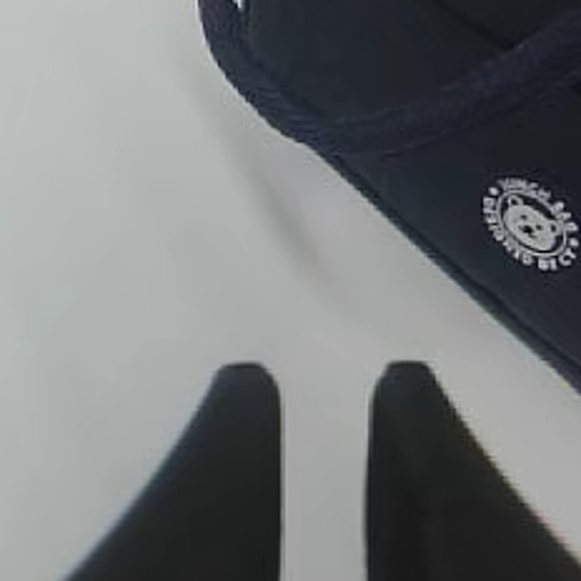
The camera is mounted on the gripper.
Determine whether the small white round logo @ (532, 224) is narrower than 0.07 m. yep
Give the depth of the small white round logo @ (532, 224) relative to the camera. The small white round logo @ (532, 224) sits about 38.0 cm away.
